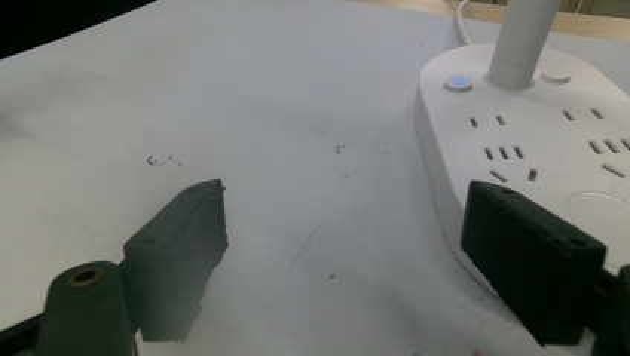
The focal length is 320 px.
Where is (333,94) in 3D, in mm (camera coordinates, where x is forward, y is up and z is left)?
(253, 65, -15)

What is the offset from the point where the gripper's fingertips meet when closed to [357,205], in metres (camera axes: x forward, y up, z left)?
(0.062, -0.008, -0.014)

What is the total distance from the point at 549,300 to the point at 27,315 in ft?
0.677

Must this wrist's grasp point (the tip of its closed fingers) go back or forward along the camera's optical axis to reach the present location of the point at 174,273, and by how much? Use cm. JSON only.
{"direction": "back", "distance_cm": 4.6}

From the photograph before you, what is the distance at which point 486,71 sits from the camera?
0.635 feet

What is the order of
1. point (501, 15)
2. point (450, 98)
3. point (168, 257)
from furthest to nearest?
point (501, 15), point (450, 98), point (168, 257)

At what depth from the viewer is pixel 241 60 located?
0.318 meters

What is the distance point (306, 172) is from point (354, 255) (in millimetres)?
64

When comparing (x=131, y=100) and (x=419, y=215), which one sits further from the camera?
(x=131, y=100)

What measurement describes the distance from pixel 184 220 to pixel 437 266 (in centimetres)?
11.4

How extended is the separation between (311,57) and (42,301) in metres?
0.262

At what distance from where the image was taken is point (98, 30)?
440 mm

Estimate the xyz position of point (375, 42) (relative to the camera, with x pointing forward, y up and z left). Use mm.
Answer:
(308, 130, -58)

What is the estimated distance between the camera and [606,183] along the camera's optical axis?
0.127 meters

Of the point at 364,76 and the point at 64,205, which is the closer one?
the point at 64,205

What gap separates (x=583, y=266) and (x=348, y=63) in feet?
0.838

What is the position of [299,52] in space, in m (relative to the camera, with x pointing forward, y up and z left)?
(0.312, 0.121, 0.015)

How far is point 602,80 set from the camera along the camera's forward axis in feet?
0.570

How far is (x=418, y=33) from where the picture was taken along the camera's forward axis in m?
0.310

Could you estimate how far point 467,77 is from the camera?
0.187 metres

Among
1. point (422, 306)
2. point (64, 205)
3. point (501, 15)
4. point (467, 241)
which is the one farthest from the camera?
point (501, 15)

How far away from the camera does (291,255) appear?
0.517 feet

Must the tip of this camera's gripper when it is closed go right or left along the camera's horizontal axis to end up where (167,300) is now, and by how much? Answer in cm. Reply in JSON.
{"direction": "left", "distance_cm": 4.0}

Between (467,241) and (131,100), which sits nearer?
(467,241)

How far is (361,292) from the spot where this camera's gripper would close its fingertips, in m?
0.053

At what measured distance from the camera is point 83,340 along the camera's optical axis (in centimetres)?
4.8

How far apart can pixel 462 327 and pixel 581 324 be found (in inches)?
2.74
